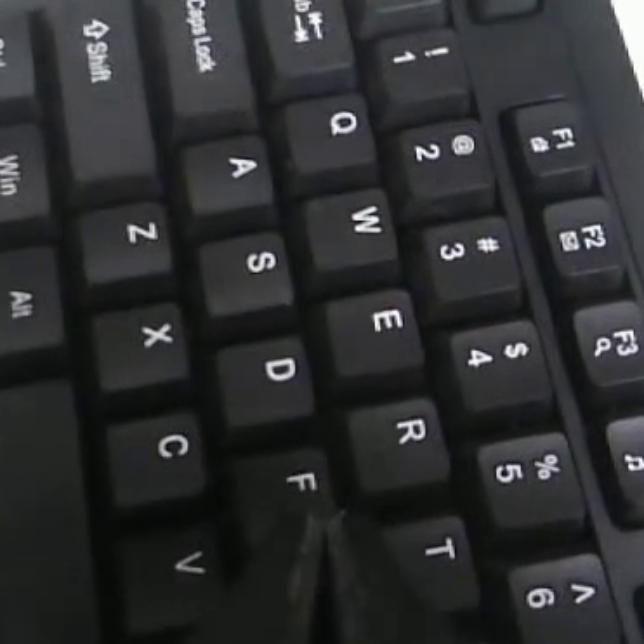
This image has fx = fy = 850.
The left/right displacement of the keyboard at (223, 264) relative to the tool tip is 1.6 centimetres left.
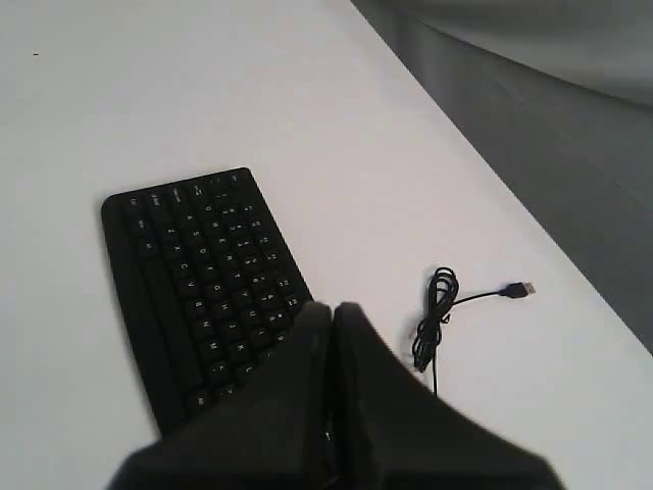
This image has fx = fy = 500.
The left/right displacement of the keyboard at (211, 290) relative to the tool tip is 9.3 centimetres left.
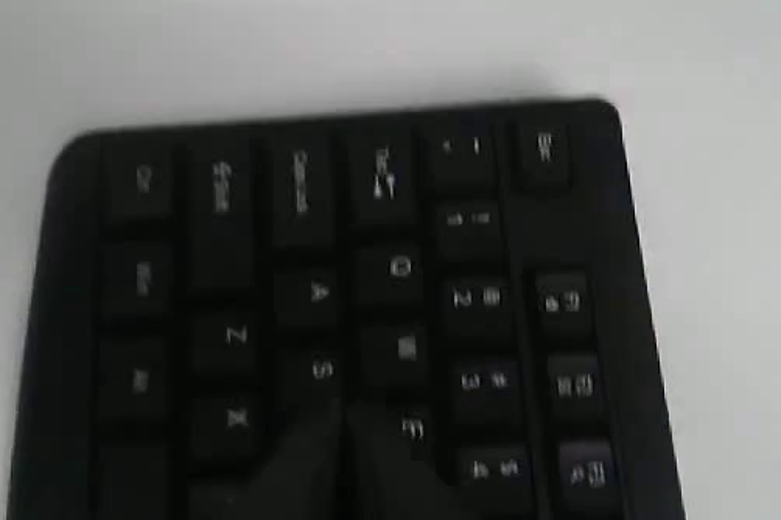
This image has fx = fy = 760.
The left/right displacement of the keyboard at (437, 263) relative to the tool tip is 2.2 centimetres right.
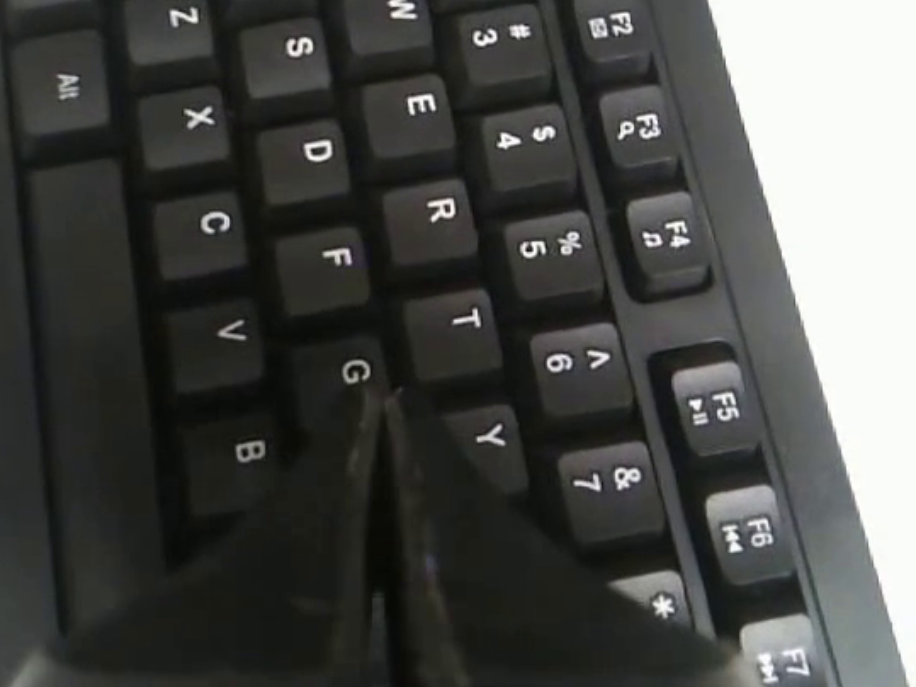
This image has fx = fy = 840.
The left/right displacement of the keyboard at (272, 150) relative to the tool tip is 1.8 centimetres left.
